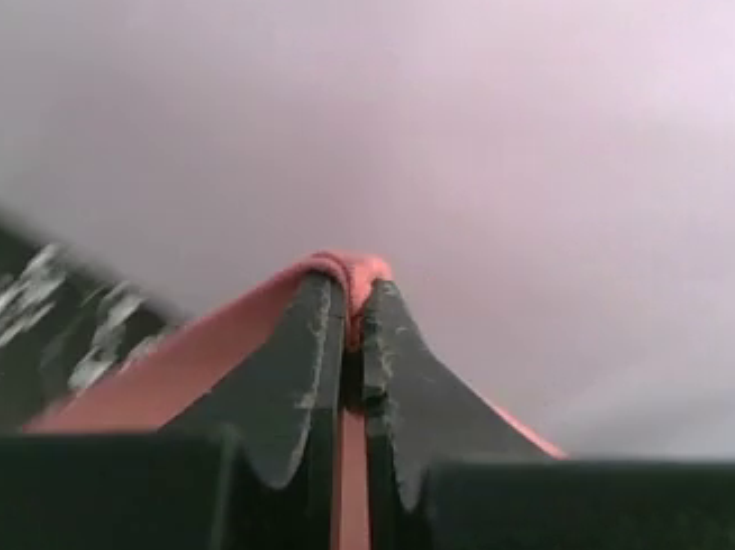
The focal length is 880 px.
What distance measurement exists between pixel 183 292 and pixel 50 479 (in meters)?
0.777

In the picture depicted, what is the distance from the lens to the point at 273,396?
0.092 metres

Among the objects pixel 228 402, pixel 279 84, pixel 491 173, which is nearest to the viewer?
pixel 228 402

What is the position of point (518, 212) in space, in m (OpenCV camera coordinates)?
(0.119, -0.051, 0.696)

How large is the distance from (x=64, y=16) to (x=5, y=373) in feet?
0.862

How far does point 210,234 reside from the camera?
2.417ft

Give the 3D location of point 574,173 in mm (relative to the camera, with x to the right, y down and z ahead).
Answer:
(157, -77, 663)

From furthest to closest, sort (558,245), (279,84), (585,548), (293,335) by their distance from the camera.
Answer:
(558,245) > (279,84) > (293,335) > (585,548)

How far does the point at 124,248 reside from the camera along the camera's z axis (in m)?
0.756

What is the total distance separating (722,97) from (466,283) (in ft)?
0.873

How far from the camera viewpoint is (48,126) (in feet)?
2.159

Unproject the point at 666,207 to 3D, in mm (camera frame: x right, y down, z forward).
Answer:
(234, -53, 684)

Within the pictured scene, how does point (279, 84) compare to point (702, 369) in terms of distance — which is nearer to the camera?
point (279, 84)

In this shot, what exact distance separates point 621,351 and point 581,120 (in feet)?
0.934

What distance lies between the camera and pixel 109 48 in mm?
599

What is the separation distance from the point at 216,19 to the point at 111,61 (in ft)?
0.293

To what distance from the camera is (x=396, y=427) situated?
84mm

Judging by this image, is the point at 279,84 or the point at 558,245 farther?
the point at 558,245

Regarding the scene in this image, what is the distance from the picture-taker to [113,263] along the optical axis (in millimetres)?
766

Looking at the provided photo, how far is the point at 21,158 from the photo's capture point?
2.245 ft

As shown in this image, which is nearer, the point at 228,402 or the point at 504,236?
the point at 228,402

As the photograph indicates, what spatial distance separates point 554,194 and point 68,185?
387mm

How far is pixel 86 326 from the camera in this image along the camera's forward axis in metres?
0.717
